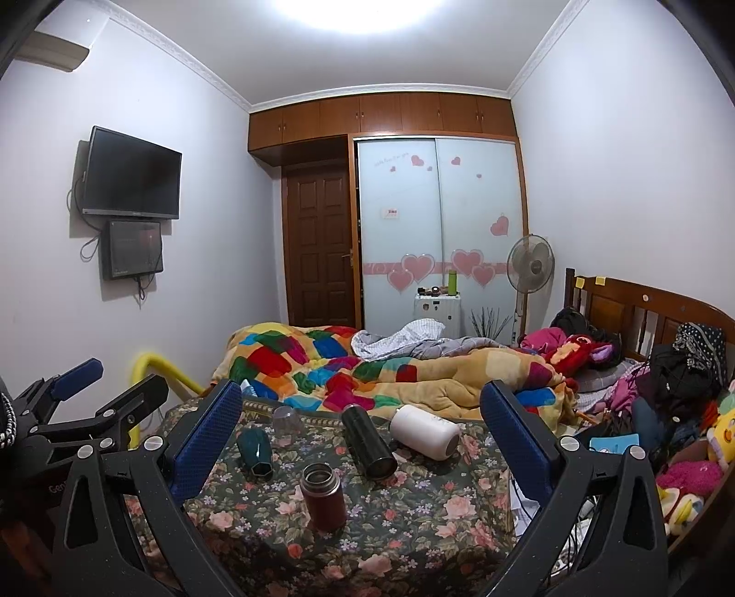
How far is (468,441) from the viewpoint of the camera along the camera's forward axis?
545 mm

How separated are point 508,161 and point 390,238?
4.346ft

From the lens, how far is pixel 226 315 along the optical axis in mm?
2121

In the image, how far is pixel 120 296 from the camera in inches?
41.45

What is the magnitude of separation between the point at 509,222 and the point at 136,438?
117.81 inches

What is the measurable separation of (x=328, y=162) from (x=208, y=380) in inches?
98.12

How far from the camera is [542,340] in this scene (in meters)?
1.300

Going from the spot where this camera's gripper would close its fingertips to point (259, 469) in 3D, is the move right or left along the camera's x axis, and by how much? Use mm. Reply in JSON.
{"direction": "left", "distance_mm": 191}

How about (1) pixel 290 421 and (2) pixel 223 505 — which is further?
(1) pixel 290 421

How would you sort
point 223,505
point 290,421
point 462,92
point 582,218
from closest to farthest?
point 223,505, point 290,421, point 582,218, point 462,92

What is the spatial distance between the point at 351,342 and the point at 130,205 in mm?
1331

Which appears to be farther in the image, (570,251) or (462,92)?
(462,92)

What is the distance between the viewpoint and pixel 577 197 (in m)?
1.266

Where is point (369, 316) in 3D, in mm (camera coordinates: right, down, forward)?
(94, 115, 2496)

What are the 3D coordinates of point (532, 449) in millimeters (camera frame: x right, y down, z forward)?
(58, 48, 72)

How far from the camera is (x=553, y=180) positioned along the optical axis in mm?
1529

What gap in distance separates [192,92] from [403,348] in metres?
2.178

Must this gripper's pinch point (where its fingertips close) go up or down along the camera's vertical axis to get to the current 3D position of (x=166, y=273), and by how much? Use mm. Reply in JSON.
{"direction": "up", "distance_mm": 221}

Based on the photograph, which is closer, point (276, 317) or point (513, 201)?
point (513, 201)

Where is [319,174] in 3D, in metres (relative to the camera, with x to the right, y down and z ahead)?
(-0.437, -1.436, 2.906)

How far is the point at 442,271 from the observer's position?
232.6cm

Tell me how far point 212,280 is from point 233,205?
0.716m

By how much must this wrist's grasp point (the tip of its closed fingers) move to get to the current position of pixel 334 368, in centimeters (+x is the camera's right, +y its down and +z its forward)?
(-9.7, 22.8, 99.6)

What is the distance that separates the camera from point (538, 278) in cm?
170.6

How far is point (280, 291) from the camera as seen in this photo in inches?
125.85

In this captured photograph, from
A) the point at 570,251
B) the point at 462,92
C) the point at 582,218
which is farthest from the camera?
the point at 462,92

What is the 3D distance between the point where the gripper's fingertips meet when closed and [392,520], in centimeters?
39.1
